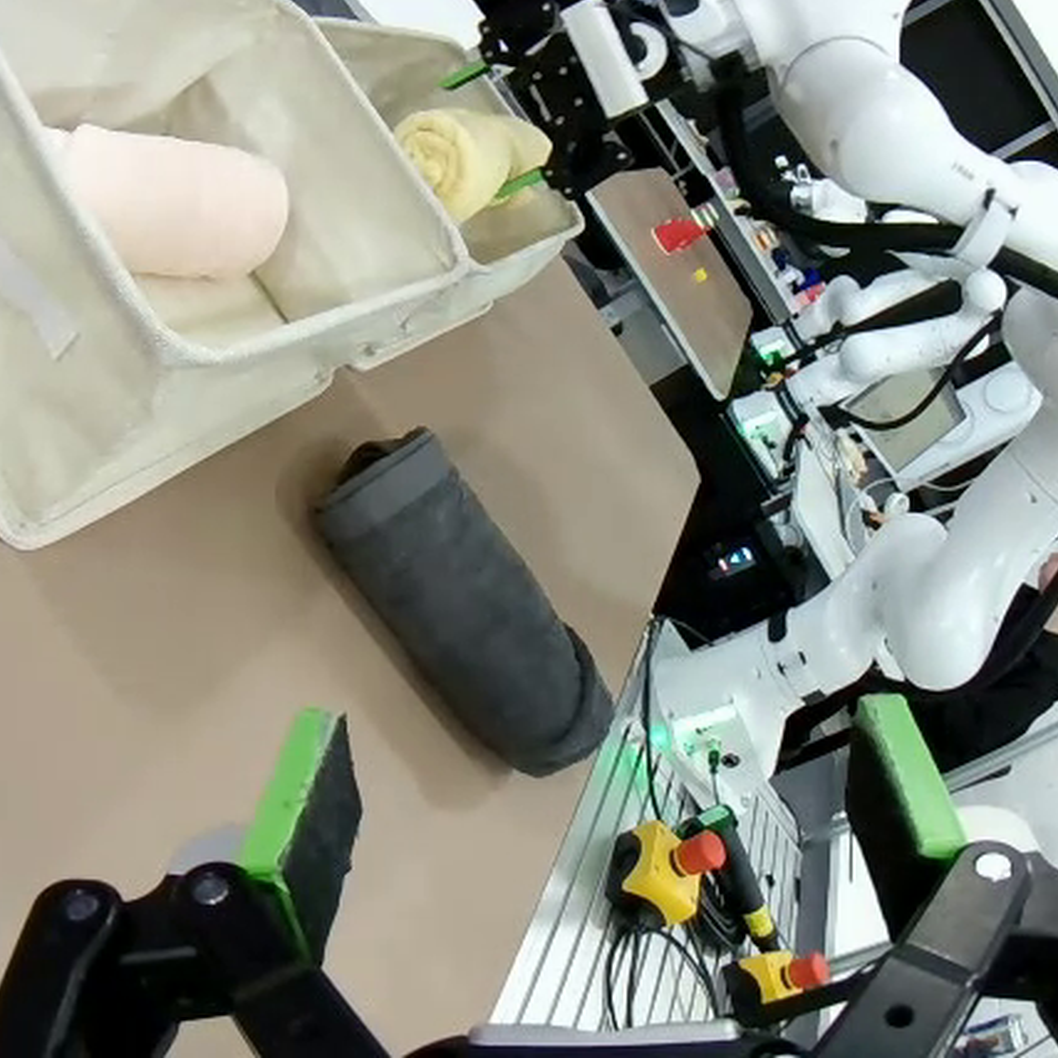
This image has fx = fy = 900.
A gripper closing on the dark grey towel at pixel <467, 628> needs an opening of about 3.5 in.
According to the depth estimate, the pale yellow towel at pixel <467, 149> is 23.0 in from the camera.
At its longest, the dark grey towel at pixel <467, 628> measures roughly 8.8 in.
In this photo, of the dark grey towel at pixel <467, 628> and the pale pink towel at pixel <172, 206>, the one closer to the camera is the pale pink towel.
